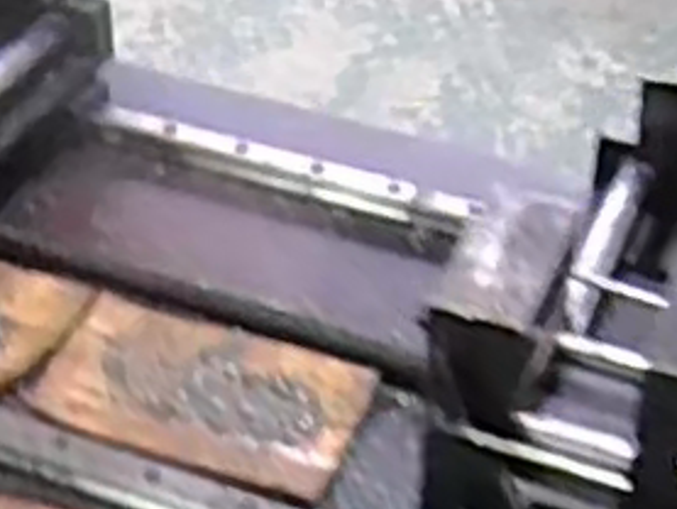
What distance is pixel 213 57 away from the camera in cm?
276.6

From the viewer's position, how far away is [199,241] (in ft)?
3.473

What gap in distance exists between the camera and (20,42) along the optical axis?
1104 millimetres

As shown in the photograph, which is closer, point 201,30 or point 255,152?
point 255,152

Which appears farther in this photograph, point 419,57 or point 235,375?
point 419,57

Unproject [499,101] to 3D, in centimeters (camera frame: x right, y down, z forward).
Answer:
(29.1, -27.5, 268.6)

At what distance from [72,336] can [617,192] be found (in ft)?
1.182

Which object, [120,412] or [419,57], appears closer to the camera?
[120,412]

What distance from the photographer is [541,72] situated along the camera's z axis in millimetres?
2744

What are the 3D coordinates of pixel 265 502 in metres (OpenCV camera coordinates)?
(-0.040, 0.134, 0.825)

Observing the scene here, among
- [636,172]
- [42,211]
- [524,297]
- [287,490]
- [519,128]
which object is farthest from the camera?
[519,128]

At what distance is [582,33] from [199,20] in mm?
735

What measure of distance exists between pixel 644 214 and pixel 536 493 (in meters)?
0.300

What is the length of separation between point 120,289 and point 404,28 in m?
1.939

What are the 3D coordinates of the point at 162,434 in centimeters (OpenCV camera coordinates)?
(-10.3, 10.4, 88.5)

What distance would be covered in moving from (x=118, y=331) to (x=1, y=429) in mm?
107

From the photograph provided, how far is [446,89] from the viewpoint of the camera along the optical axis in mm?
2711

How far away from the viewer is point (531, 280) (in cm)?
69.5

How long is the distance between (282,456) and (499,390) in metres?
0.220

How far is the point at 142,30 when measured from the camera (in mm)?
2798

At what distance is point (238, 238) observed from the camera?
1.064 m

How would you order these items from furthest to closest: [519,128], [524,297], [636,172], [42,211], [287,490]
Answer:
[519,128] > [42,211] > [636,172] > [287,490] > [524,297]

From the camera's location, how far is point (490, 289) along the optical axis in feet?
2.233
